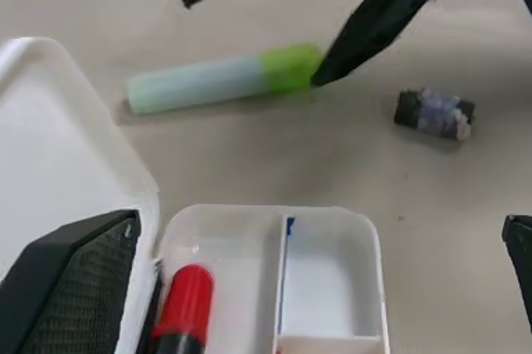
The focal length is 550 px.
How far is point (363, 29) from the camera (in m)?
0.200
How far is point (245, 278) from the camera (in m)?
0.215
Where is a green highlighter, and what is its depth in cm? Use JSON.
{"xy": [279, 70], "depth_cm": 29.3}
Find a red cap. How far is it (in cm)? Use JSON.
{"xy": [186, 306], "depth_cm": 18.6}
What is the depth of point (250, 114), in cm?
29.1
